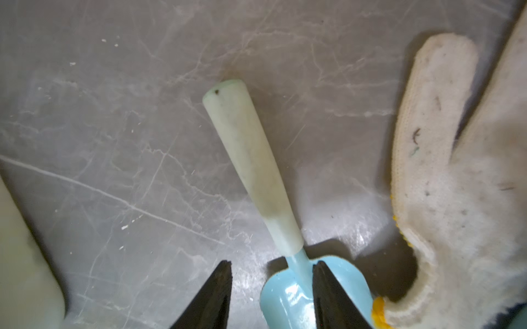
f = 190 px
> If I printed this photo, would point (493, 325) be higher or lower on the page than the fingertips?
lower
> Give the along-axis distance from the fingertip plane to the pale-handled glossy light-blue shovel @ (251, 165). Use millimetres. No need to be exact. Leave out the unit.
32
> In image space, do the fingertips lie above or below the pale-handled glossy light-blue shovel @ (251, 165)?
below
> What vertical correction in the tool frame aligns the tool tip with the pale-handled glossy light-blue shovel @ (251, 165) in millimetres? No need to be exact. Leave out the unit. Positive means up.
41
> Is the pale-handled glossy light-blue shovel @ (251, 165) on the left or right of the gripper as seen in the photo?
left
